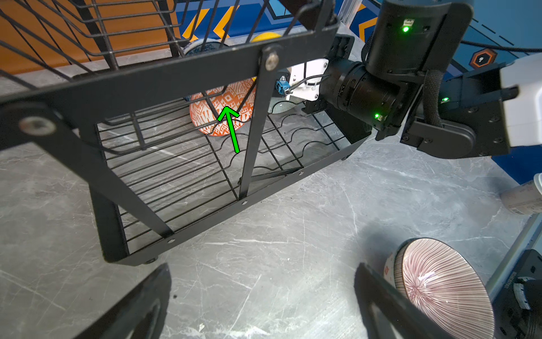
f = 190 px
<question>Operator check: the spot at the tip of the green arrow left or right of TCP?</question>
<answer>left</answer>
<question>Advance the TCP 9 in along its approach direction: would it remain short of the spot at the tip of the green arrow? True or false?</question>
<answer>true</answer>
